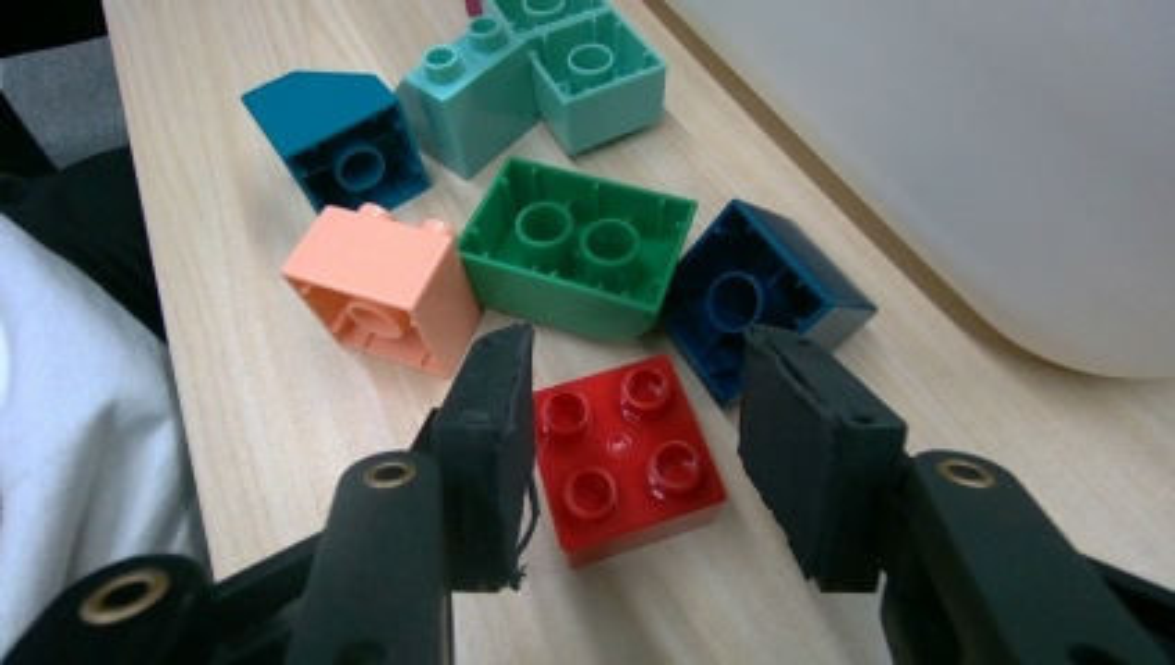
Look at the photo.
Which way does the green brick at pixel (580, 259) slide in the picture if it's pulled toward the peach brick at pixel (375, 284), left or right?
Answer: left
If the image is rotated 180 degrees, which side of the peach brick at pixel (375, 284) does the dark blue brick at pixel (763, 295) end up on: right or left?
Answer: left
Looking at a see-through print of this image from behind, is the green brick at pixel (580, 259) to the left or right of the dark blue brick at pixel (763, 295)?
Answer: right
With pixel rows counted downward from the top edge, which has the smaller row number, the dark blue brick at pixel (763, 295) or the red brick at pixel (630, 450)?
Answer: the dark blue brick
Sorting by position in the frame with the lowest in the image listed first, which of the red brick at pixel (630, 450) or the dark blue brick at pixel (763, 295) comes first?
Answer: the red brick
